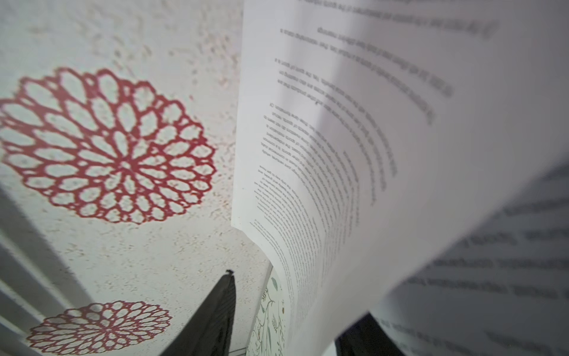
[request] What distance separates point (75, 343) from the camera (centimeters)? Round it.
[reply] around 37 centimeters
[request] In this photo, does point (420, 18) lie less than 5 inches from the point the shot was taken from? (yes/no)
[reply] yes
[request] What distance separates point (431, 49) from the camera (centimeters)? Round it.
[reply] around 8 centimeters
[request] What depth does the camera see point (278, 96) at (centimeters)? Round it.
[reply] around 17 centimeters
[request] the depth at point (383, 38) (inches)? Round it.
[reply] around 4 inches
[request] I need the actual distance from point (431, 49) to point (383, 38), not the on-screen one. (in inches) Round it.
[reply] around 1 inch
